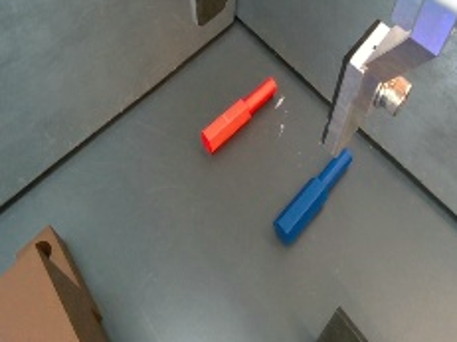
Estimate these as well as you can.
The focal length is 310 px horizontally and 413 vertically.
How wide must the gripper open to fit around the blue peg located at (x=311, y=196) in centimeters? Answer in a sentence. The blue peg located at (x=311, y=196) has a width of 2.3 cm.
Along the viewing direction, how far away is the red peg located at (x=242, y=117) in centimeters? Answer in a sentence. In camera coordinates, the red peg located at (x=242, y=117) has a depth of 34.3 cm.
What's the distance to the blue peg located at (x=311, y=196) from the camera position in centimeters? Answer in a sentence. The distance between the camera and the blue peg located at (x=311, y=196) comes out to 29.4 cm.
